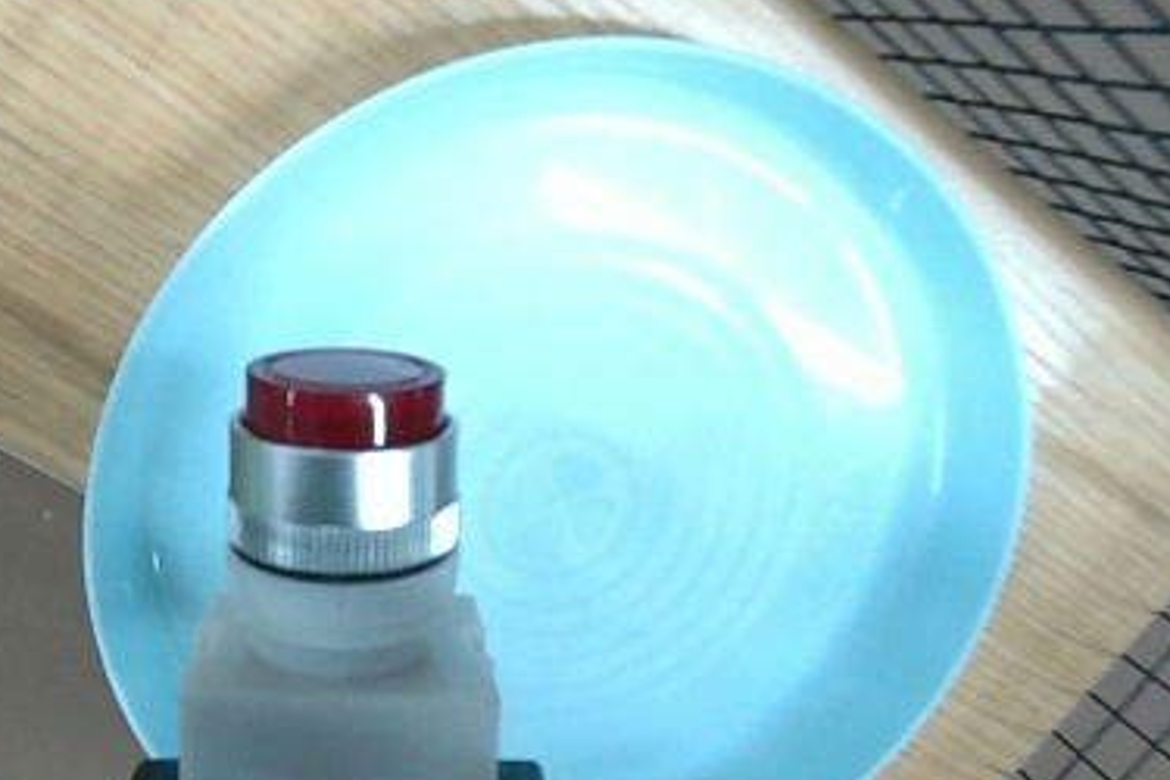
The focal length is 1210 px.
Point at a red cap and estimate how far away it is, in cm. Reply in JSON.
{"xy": [316, 400], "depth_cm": 13.7}
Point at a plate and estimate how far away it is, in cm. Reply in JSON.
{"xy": [709, 310], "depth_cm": 23.1}
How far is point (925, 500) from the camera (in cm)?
24.8
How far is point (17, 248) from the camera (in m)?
0.213
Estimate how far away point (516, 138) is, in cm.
20.8
